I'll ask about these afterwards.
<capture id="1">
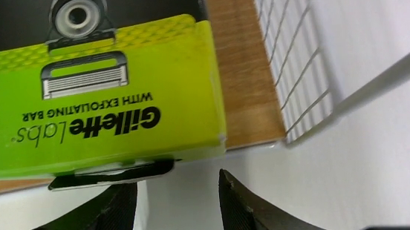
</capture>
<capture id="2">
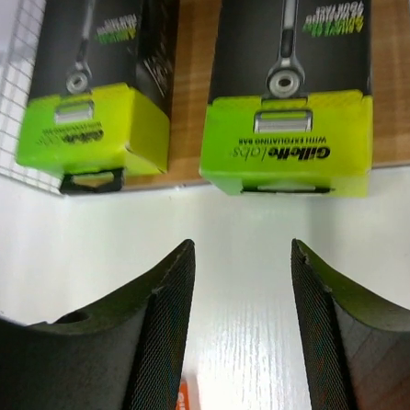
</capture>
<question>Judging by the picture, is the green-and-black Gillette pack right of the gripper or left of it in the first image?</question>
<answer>left</answer>
